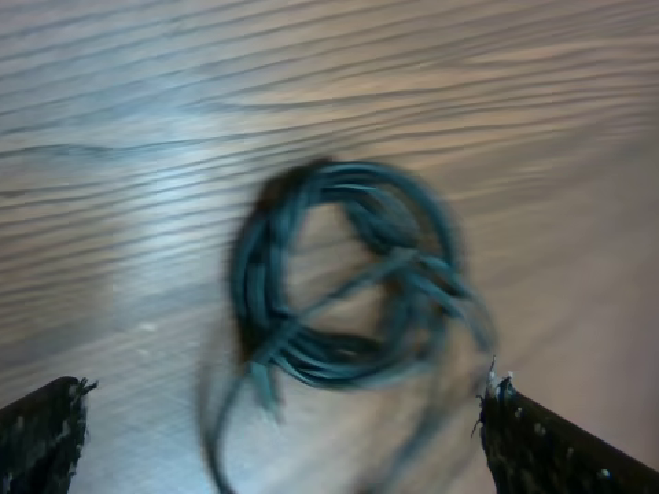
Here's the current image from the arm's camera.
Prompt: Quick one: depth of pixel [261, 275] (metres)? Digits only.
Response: 0.196

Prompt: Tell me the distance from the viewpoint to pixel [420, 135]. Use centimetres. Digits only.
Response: 24.0

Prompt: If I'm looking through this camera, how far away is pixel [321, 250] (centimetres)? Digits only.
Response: 21.6

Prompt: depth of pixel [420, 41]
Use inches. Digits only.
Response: 9.3

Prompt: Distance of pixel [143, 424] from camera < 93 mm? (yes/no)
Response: no

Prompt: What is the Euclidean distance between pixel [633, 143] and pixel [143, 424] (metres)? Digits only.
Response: 0.357

